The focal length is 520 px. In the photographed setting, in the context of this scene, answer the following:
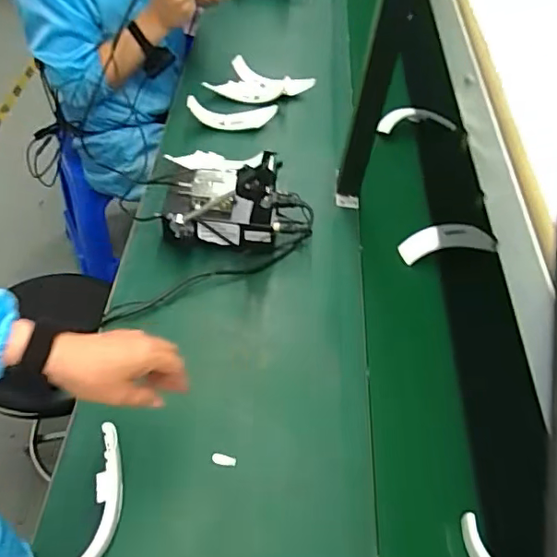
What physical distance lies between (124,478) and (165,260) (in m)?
0.344

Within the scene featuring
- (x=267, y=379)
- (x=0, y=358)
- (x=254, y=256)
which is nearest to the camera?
(x=0, y=358)

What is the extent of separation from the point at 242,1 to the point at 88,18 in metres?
0.681

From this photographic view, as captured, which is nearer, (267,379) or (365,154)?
(267,379)

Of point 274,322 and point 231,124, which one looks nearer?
point 274,322

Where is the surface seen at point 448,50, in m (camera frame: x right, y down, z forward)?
(0.252, -0.338, 0.775)

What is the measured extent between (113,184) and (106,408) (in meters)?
0.794

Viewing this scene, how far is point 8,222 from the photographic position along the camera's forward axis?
2.073 meters

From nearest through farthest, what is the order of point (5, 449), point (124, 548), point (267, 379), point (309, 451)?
point (124, 548), point (309, 451), point (267, 379), point (5, 449)

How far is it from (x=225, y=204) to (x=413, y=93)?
0.521 m

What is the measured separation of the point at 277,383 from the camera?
0.729 m

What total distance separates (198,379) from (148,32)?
0.744 m

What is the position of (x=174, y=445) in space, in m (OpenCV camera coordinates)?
(-0.131, 0.211, 0.658)

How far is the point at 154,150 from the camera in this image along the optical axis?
1247 mm

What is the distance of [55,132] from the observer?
1.312 m

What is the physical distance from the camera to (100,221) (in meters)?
1.483

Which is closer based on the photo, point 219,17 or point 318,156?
point 318,156

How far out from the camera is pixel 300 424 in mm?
684

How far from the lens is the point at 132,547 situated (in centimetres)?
57.7

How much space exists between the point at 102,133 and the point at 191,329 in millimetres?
676

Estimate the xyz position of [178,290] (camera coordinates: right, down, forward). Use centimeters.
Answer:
(-15.4, 1.8, 80.5)

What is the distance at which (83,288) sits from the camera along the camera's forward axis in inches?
42.53

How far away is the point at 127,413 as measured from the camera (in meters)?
0.674
